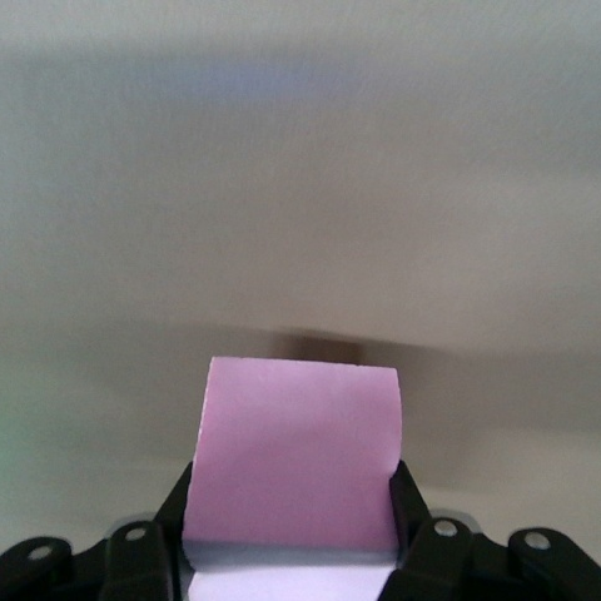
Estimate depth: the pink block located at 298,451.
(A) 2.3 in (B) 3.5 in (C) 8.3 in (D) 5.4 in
(D)
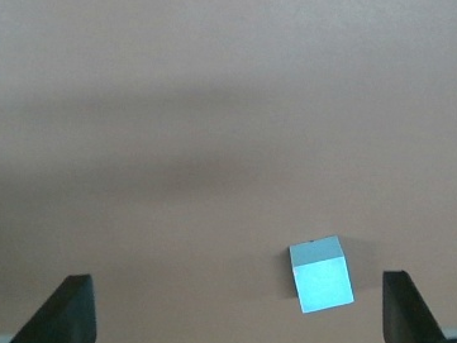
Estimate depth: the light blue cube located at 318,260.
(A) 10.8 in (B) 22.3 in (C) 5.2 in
(B)
